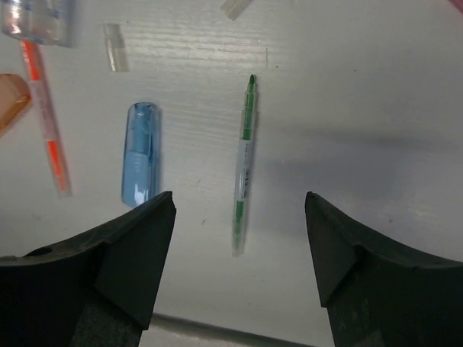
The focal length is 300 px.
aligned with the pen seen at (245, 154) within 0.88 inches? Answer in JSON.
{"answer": false}
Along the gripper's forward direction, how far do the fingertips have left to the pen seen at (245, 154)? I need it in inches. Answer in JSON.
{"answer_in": 2.6}
